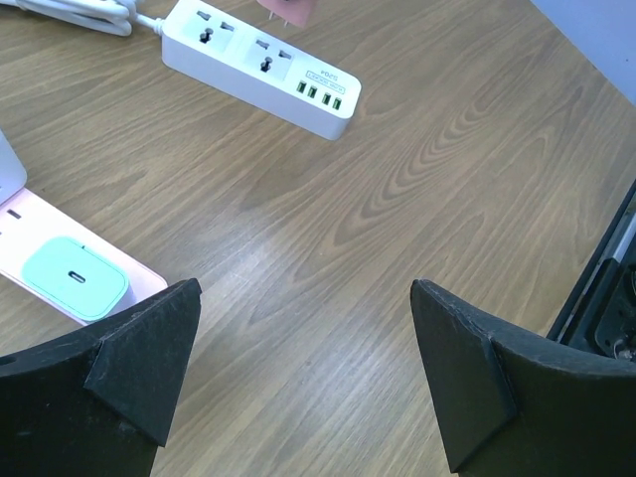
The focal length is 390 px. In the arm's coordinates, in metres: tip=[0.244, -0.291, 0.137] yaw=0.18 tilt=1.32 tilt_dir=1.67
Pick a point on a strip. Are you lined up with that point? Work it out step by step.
Strip: pixel (259, 65)
Going straight down, the gripper lands at: (255, 341)
Error right in the image ≈ -0.016 m
Error up in the image ≈ 0.203 m
Image right, in the arm's axes = (cos(yaw), sin(yaw)) = (cos(0.18), sin(0.18)) = (0.984, 0.179)
Image up, in the arm's axes = (-sin(yaw), cos(yaw)) = (-0.179, 0.984)
Move = error right * image right + error up * image up = -0.016 * (0.984, 0.179) + 0.203 * (-0.179, 0.984) = (-0.052, 0.197) m
Target = tip + move = (0.244, -0.291) + (-0.052, 0.197) = (0.192, -0.094) m
Distance to move = sqrt((-0.052)^2 + 0.197^2) = 0.204 m
Lined up (within 0.02 m)? 0.204 >= 0.02, so no
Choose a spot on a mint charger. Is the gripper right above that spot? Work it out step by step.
Mint charger: pixel (75, 279)
Going straight down, the gripper lands at: (255, 341)
Error right in the image ≈ -0.094 m
Error up in the image ≈ 0.011 m
Image right, in the arm's axes = (cos(yaw), sin(yaw)) = (cos(0.18), sin(0.18)) = (0.984, 0.179)
Image up, in the arm's axes = (-sin(yaw), cos(yaw)) = (-0.179, 0.984)
Move = error right * image right + error up * image up = -0.094 * (0.984, 0.179) + 0.011 * (-0.179, 0.984) = (-0.094, -0.006) m
Target = tip + move = (0.244, -0.291) + (-0.094, -0.006) = (0.150, -0.297) m
Distance to move = sqrt((-0.094)^2 + (-0.006)^2) = 0.094 m
Lined up (within 0.02 m)? 0.094 >= 0.02, so no
